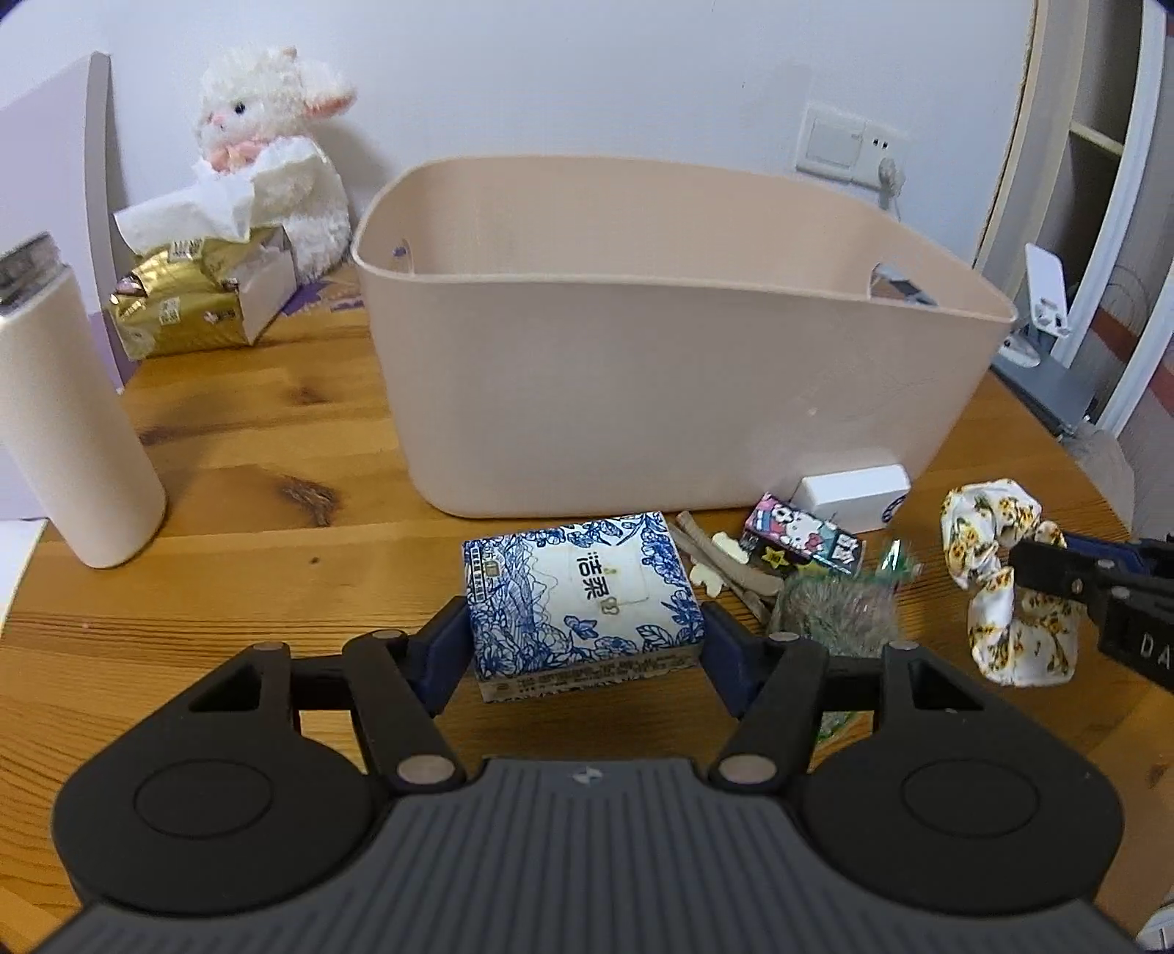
Input: In a smallest-to-largest lineup, would putting the blue box at (577, 604) after the bin at (593, 336) be a mistake?
A. yes
B. no
Output: A
Input: If a slot were cut just big enough for the bin at (593, 336) to pass through lying flat, could the blue box at (577, 604) also pass through it?
A. no
B. yes
Output: B
